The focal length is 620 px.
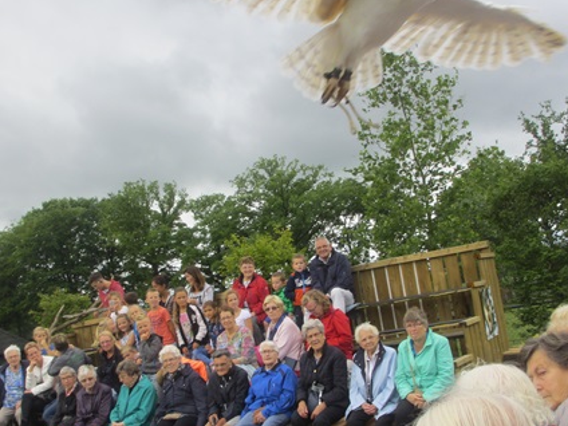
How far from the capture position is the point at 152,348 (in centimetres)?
699

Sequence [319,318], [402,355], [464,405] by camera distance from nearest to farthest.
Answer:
[464,405]
[402,355]
[319,318]

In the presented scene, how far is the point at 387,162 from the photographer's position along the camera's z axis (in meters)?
10.8

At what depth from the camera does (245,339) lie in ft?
20.7

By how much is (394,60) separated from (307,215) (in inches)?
1076

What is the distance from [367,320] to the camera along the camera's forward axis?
23.3 ft

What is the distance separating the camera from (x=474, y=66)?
3374 mm

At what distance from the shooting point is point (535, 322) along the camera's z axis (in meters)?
8.66

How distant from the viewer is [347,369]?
5.28 metres

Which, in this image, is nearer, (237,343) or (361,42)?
(361,42)

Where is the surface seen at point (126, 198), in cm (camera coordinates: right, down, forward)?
(-1010, -88, 3993)

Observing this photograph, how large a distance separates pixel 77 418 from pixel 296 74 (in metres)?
4.98

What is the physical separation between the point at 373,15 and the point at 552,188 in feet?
23.5

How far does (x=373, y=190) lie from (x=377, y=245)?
3.78 ft

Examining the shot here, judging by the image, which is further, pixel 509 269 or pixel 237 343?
pixel 509 269

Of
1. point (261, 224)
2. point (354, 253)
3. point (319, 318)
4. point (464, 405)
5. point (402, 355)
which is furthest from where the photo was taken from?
point (261, 224)

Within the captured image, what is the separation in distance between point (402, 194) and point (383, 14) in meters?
8.72

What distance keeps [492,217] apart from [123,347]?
5550 millimetres

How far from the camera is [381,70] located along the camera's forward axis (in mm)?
3444

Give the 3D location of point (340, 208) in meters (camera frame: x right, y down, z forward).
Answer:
(3.54, -0.27, 38.64)

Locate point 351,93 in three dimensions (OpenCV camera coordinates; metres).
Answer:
(0.29, -0.51, 2.67)

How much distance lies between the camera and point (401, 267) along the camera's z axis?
22.4ft

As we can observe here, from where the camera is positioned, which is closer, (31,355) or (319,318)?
(319,318)
